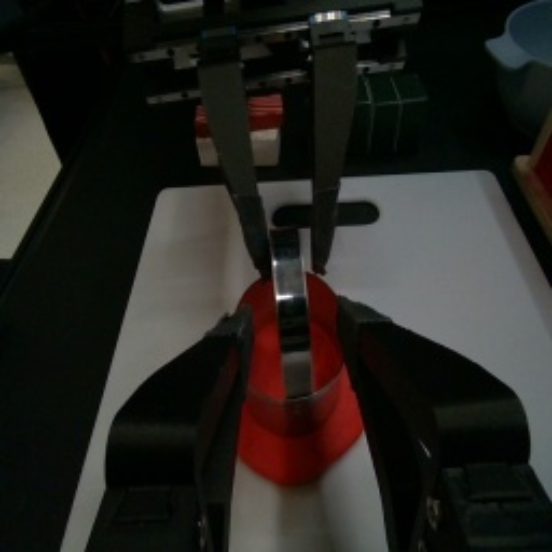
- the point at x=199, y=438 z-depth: 0.072 m.
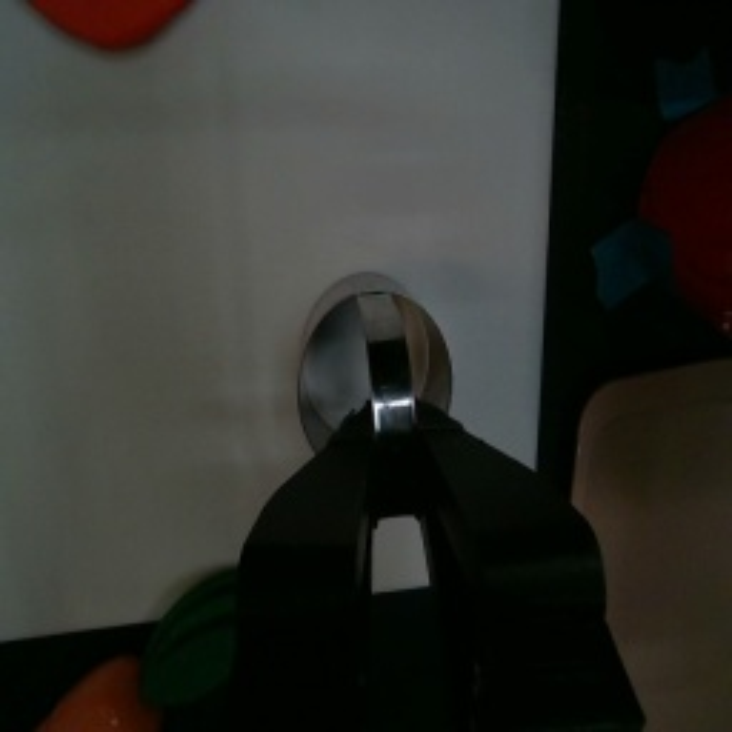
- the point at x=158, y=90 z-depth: 0.166 m.
